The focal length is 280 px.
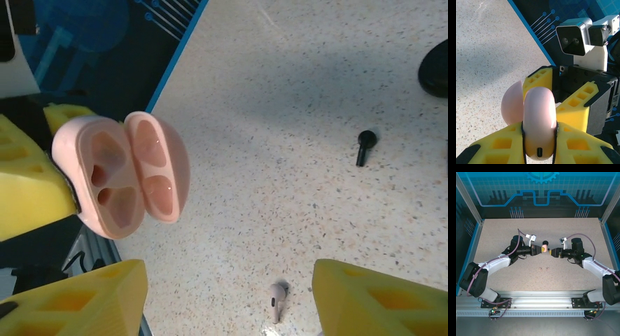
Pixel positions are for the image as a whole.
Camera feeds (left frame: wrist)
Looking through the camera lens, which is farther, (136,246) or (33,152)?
(136,246)

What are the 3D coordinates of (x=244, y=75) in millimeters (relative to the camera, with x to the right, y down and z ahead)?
(31, -149, 428)

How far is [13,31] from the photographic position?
139mm

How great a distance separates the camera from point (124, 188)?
0.111 m

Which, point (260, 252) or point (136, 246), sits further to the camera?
point (136, 246)

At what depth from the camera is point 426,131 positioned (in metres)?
0.212

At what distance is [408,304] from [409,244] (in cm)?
15.5

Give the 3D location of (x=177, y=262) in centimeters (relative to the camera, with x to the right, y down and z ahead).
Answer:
(-6.6, 12.8, 38.2)

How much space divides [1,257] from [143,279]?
800 millimetres

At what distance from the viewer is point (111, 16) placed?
24.96 inches

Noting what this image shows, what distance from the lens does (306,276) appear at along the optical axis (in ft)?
0.788

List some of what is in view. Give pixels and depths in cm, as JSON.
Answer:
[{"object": "tiny pale stemmed earbud", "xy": [278, 297], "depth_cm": 24.2}, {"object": "round clamshell charging case", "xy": [122, 175], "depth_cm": 10.8}, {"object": "speckled beige tabletop", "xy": [316, 84], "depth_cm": 31.3}]

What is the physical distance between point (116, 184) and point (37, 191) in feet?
0.089

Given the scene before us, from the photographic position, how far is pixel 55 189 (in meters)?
0.099

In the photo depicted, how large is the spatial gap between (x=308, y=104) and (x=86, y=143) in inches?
10.54

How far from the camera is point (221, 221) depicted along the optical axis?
1.139 feet

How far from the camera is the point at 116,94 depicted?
2.277 feet

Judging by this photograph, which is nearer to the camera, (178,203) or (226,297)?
(178,203)
